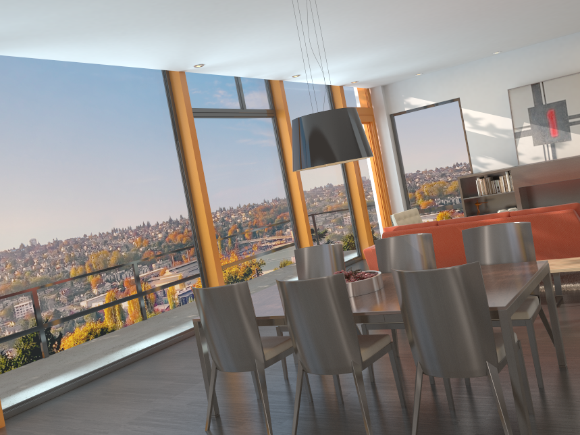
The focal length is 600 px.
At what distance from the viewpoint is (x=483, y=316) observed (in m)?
3.01

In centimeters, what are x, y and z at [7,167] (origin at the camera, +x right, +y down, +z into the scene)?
(-259, -45, 540)

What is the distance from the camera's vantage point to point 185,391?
4978mm

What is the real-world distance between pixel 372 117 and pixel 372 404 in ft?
27.6

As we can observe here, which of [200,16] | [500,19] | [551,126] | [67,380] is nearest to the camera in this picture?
[200,16]

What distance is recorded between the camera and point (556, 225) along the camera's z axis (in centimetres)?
590

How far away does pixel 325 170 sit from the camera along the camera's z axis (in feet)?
33.7

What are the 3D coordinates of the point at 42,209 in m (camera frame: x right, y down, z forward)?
(-2.37, -0.07, 5.65)

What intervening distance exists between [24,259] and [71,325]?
0.81 meters

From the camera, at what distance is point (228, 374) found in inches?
206

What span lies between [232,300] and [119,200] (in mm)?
3136

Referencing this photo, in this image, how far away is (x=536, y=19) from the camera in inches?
322

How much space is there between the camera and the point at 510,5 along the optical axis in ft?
23.3

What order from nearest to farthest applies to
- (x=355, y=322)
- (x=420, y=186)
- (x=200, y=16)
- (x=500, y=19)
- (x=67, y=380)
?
(x=355, y=322)
(x=200, y=16)
(x=67, y=380)
(x=500, y=19)
(x=420, y=186)

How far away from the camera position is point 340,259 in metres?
5.00

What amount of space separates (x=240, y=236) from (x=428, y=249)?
12.9ft

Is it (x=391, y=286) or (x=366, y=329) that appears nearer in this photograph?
(x=391, y=286)

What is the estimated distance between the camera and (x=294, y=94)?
973 cm

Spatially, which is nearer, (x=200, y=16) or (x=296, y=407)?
(x=296, y=407)

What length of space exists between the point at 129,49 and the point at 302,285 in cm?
361

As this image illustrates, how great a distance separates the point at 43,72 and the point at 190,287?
2923 mm

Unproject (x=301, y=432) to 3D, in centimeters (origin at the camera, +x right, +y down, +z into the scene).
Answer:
(7, 132, 373)

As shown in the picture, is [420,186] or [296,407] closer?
[296,407]
